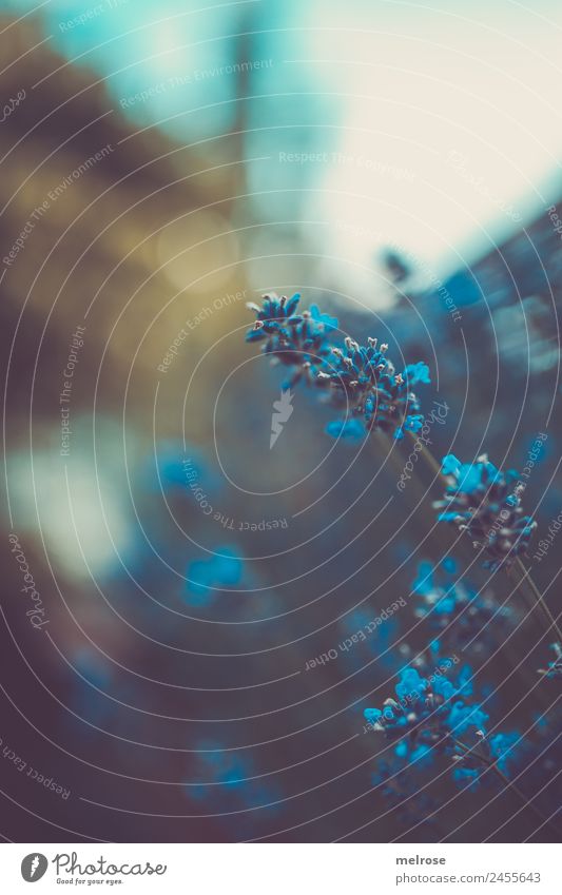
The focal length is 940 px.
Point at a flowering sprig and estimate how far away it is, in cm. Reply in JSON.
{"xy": [341, 369], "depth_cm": 23.5}
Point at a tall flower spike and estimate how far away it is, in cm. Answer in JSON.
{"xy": [486, 508], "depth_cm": 23.4}
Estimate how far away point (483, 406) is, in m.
0.243
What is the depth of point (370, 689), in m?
0.239
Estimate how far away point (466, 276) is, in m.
0.243
